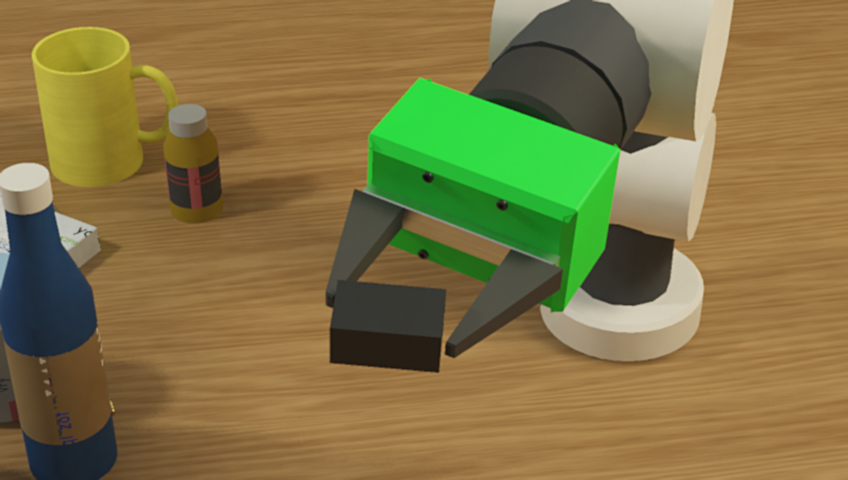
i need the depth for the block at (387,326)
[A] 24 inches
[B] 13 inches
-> A
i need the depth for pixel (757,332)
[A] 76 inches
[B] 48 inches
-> B
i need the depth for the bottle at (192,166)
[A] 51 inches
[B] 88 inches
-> A
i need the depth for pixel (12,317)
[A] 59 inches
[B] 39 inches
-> B
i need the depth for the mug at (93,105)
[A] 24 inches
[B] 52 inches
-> B
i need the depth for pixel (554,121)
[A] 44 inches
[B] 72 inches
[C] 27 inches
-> C
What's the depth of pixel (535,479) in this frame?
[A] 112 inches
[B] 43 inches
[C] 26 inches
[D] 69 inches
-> B
